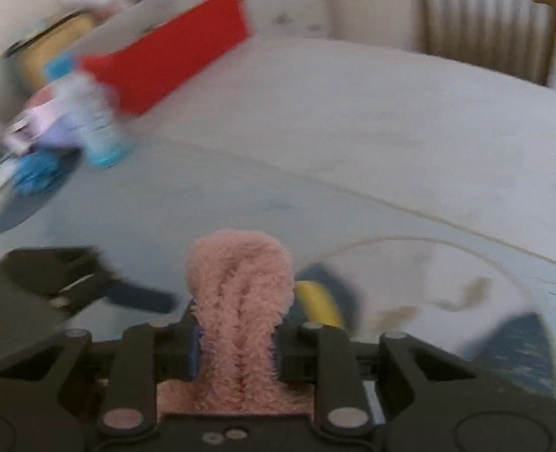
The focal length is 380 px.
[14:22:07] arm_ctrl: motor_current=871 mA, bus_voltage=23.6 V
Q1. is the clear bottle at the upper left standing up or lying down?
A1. it's standing upright.

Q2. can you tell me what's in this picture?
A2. a blurry view over a pale tabletop, with a fuzzy pink object between dark gripper parts up close, and a clear bottle and something red in the upper left.

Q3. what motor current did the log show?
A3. the motor current was 871 mA.

Q4. how far apart the point at pixel (x=174, y=49) and the spot at pixel (x=79, y=322)
A4. The direct distance between the point at pixel (x=174, y=49) and the spot at pixel (x=79, y=322) works out to 16.9 inches.

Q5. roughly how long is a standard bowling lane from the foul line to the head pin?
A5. about 60 feet, or 18 metres

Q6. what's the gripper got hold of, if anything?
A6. a fuzzy pink object

